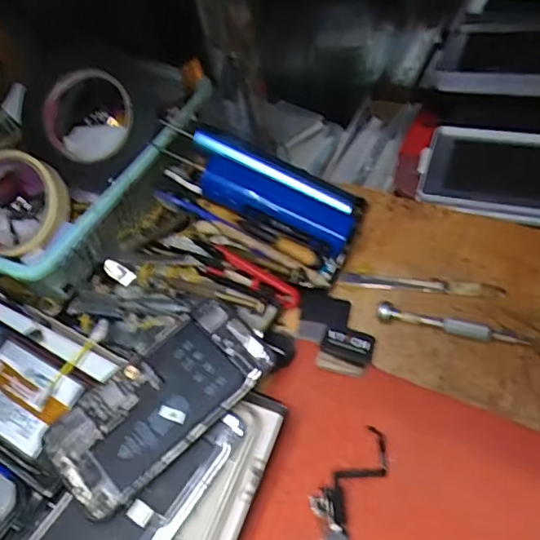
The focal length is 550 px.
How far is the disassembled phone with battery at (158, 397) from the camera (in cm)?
37.0
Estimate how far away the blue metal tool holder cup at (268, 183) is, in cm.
47.3
